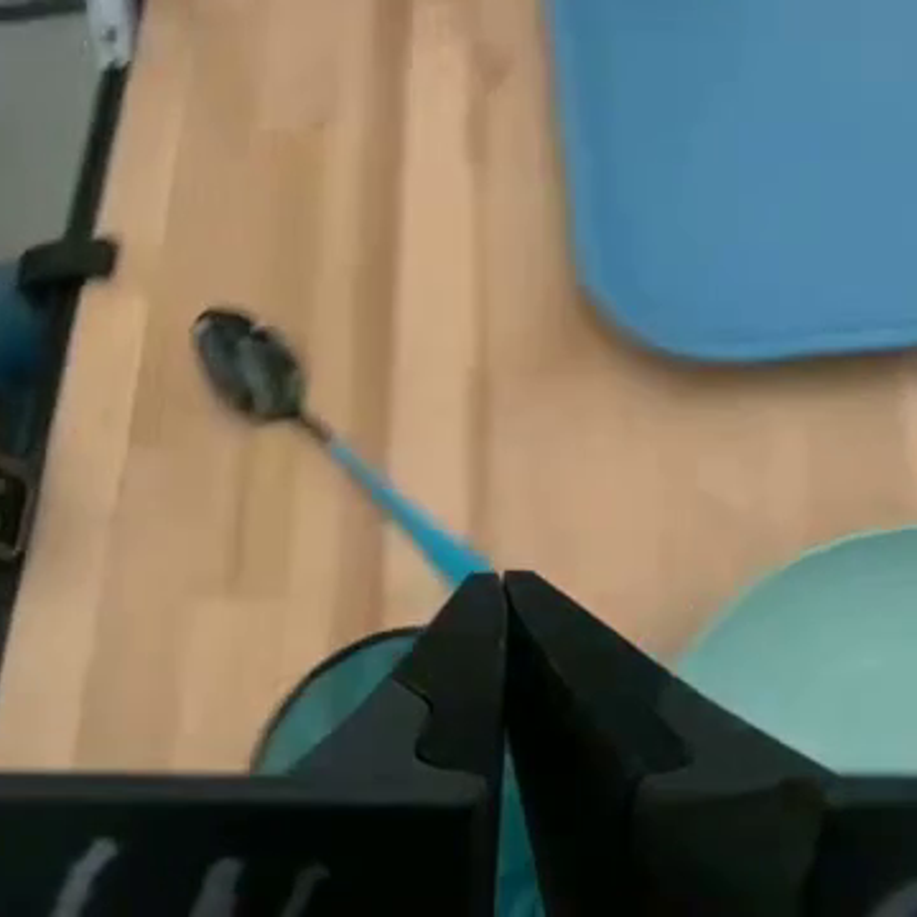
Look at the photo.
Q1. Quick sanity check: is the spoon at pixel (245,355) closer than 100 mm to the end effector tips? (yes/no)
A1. no

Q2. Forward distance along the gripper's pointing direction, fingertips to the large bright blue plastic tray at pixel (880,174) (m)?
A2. approximately 0.331 m

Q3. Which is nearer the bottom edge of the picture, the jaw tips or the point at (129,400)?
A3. the jaw tips

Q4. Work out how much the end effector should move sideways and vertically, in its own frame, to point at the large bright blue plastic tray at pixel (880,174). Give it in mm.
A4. right: 216 mm, then up: 46 mm

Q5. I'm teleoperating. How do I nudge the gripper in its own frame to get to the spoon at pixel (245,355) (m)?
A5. left: 0.090 m, then down: 0.033 m, then forward: 0.282 m

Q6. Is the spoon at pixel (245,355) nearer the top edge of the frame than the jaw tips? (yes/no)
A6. yes

